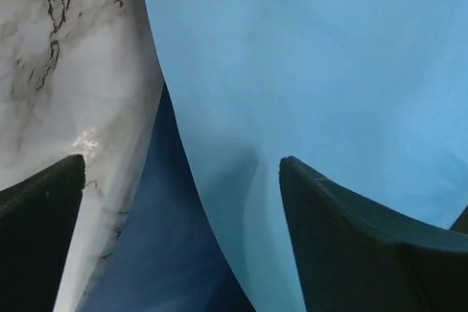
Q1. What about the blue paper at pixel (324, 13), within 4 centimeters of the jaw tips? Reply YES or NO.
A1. NO.

